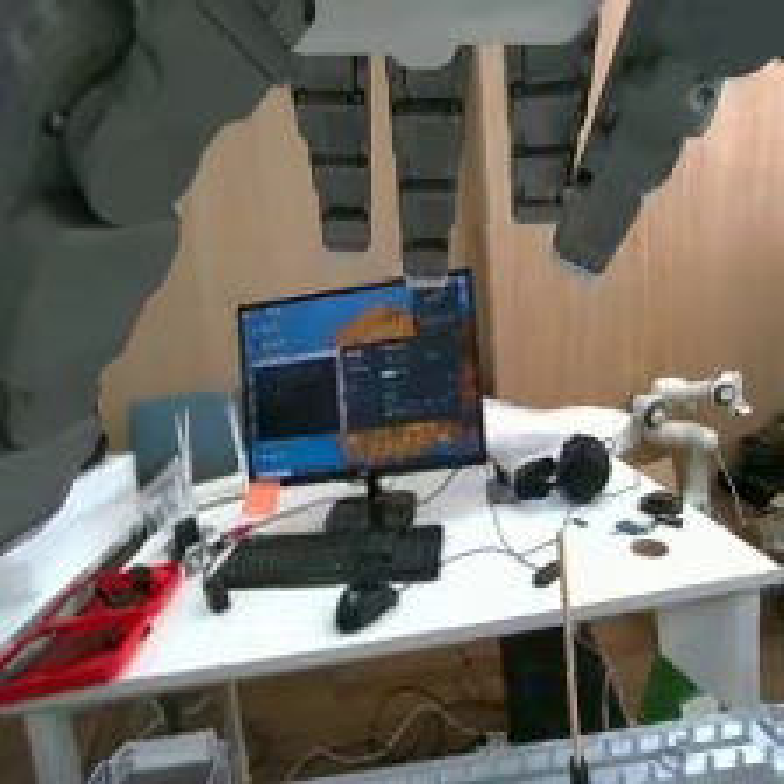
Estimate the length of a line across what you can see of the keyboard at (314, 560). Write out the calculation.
Physical size ≈ 43.3 cm
Endpoints: (221, 567), (438, 553)
Apparent size = √((438 − 221)² + (567 − 553)²) = 217 px
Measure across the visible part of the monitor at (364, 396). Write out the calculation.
Physical size ≈ 53.0 cm
Endpoints: (247, 405), (477, 389)
Apparent size = √((477 − 247)² + (405 − 389)²) = 231 px
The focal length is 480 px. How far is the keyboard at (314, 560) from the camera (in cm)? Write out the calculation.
Distance from the camera = focal length × physical size / apparent size = 480 × 43.3 / 217 = 95.8 cm
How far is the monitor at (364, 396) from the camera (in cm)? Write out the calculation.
Distance from the camera = focal length × physical size / apparent size = 480 × 53.0 / 231 = 110.1 cm
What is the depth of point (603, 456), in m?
1.001
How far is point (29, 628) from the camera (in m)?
0.886
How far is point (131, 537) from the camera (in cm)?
128.5
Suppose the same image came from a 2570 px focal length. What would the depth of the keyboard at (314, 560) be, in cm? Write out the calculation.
Distance from the camera = focal length × physical size / apparent size = 2570 × 43.3 / 217 = 512.8 cm
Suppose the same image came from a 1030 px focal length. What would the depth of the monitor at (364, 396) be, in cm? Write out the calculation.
Distance from the camera = focal length × physical size / apparent size = 1030 × 53.0 / 231 = 236.3 cm
